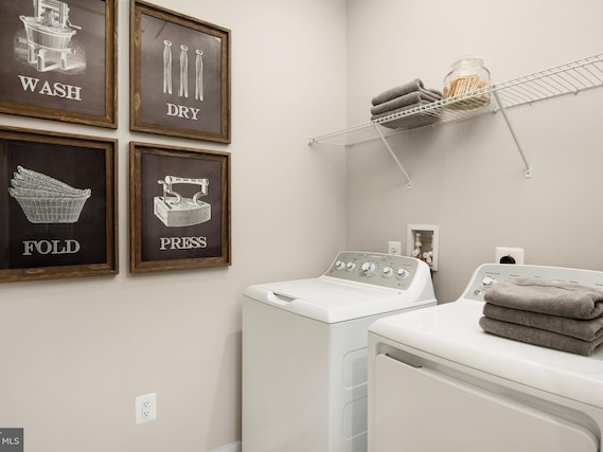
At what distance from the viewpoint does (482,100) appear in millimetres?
1397

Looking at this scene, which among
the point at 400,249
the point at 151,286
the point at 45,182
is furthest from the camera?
the point at 400,249

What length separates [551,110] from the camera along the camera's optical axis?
1345 millimetres

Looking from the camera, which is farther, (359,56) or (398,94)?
(359,56)

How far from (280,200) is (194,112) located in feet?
1.89

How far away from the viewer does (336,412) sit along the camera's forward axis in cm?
120

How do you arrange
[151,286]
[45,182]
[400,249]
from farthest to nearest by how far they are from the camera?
[400,249], [151,286], [45,182]

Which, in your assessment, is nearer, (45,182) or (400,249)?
(45,182)

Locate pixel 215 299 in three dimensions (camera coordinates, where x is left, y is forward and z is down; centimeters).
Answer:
(39, 167, 33)

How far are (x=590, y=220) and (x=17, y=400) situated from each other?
1987mm

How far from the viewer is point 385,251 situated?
1.92 meters

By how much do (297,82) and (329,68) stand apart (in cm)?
26

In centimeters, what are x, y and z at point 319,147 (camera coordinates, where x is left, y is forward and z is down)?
(-10, 204, -42)

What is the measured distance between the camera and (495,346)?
85cm

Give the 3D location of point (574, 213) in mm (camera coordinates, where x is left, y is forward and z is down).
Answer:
(-915, 1291, -43)

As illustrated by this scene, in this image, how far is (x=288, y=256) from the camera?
6.29 ft

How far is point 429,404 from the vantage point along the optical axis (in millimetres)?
895

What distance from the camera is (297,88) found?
194 centimetres

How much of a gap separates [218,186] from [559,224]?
51.5 inches

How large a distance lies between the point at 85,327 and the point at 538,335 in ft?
4.63

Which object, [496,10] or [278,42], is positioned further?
[278,42]

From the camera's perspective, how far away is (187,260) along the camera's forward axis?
1566 millimetres

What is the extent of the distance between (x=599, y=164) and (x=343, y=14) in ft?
5.03
